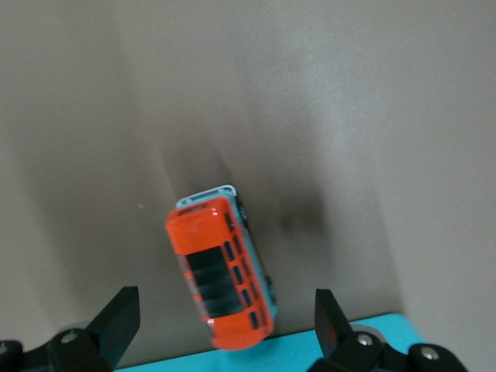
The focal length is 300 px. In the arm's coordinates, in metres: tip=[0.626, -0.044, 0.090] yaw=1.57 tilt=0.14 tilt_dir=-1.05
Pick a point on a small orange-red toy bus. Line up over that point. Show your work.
Small orange-red toy bus: pixel (228, 282)
Spot straight below the gripper: (239, 268)
Error right in the image ≈ -0.008 m
Error up in the image ≈ -0.010 m
Image right, in the arm's axes = (cos(yaw), sin(yaw)) = (cos(1.57), sin(1.57)) = (0.001, 1.000)
Image up, in the arm's axes = (-sin(yaw), cos(yaw)) = (-1.000, 0.001)
Move = error right × image right + error up × image up = -0.008 × (0.001, 1.000) + (-0.010) × (-1.000, 0.001) = (0.010, -0.008) m
New position = tip + move = (0.626, -0.044) + (0.010, -0.008) = (0.636, -0.052) m
Length of the move = √(0.010² + (-0.008)²) = 0.013 m
Lined up already (within 0.02 m)? 0.013 < 0.02, so yes
